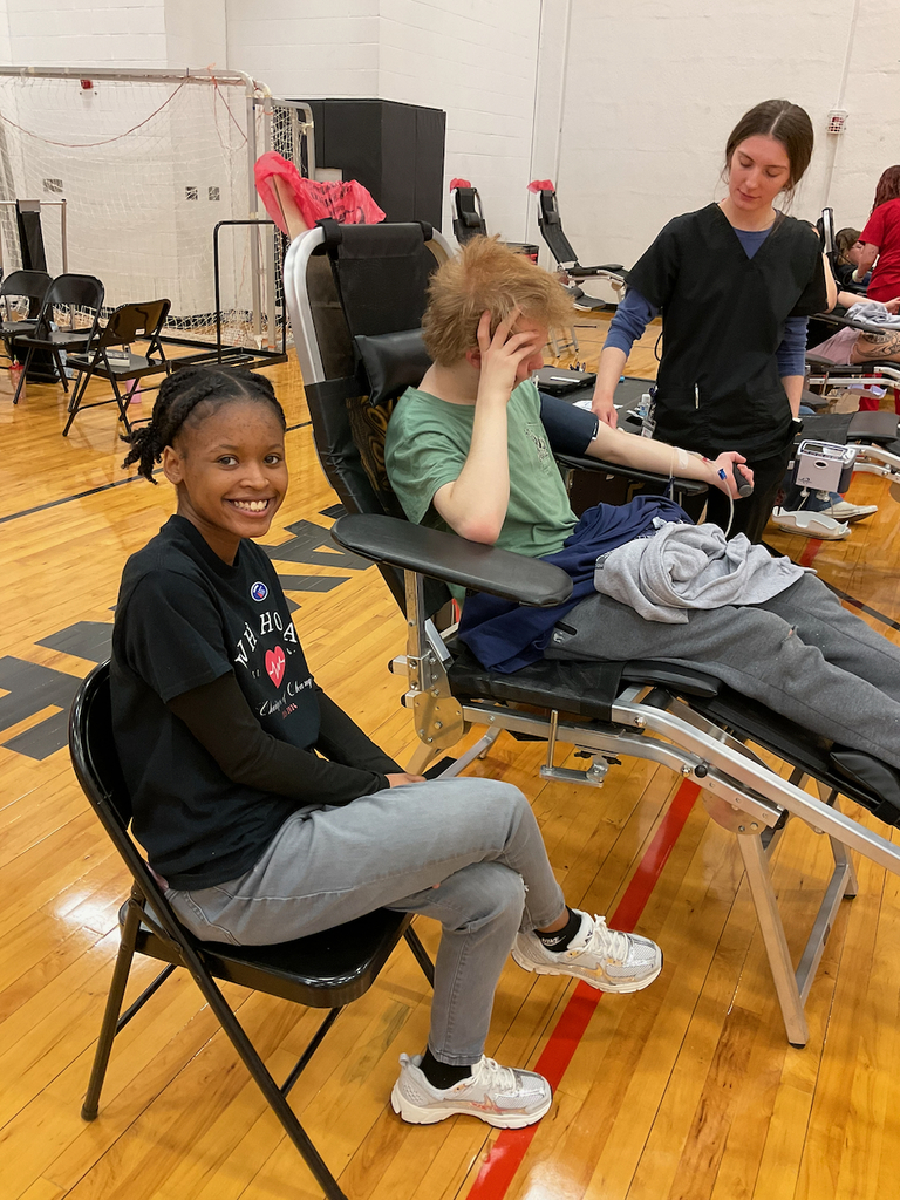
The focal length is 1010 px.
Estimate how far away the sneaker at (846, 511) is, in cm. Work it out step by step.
Edges: (821, 513), (877, 507)
Physical size parallel to the image plane ≈ 26.3 cm
Apparent size = √((877 - 821)² + (513 - 507)²) = 56 px
Distance = focal length × physical size / apparent size = 1010 × 26.3 / 56 = 474.3 cm
